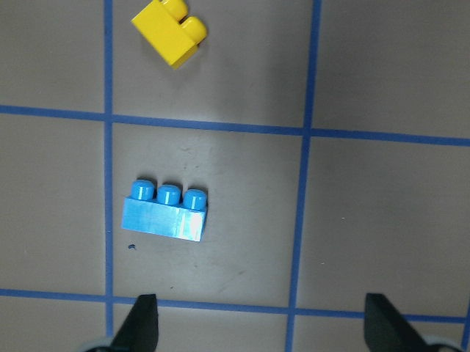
required lateral move for the yellow block at pixel (175,39):
left
distance from fingertips to the blue block at pixel (160,215):
26 cm
forward fingertip travel left to the yellow block at pixel (175,39):
23 cm
